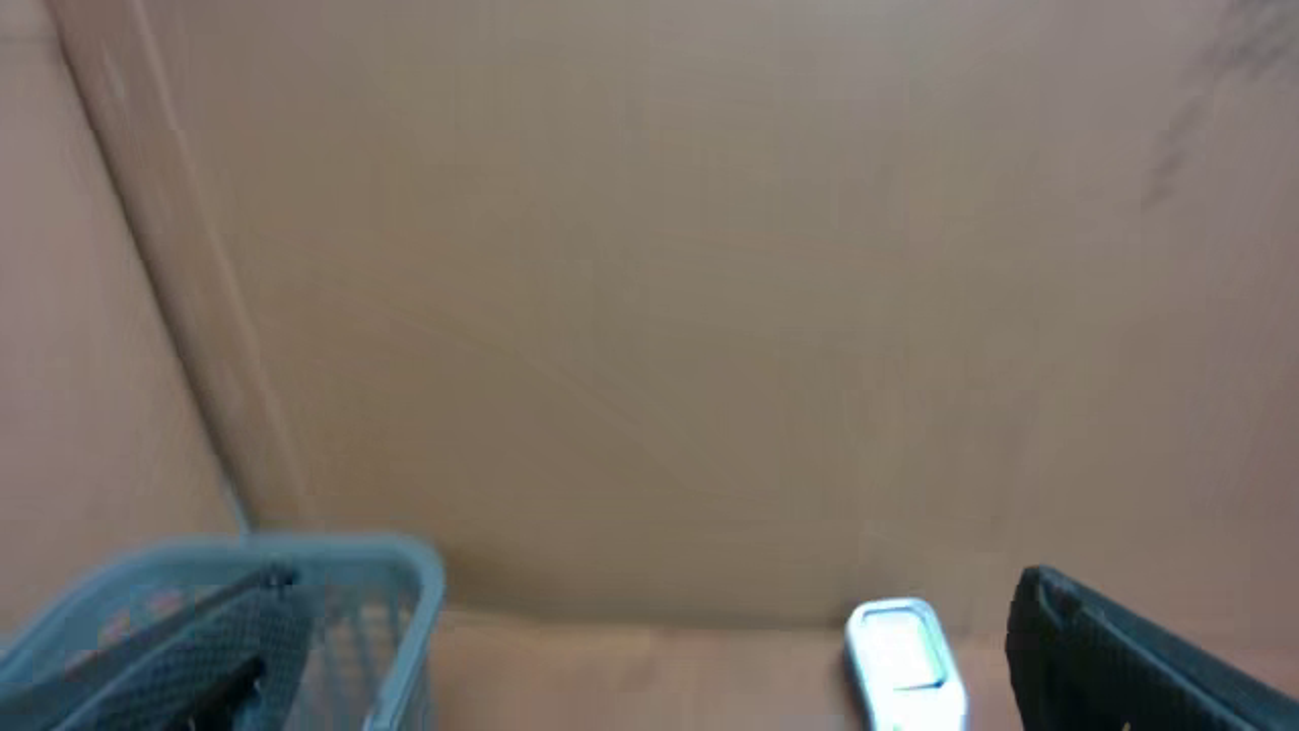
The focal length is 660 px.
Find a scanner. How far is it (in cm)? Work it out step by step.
Location: (900, 660)
Opposite edges: (857, 683), (952, 654)
Size in the image = √((952 - 857)² + (683 - 654)²) = 99 px
Actual size ≈ 10.6 cm
Distance = focal length × actual size / size in the image = 660 × 10.6 / 99 = 70.7 cm
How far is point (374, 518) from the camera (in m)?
0.80
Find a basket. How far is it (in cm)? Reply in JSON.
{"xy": [358, 608], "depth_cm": 55.4}
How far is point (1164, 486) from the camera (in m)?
0.67
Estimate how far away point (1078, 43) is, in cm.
49.5
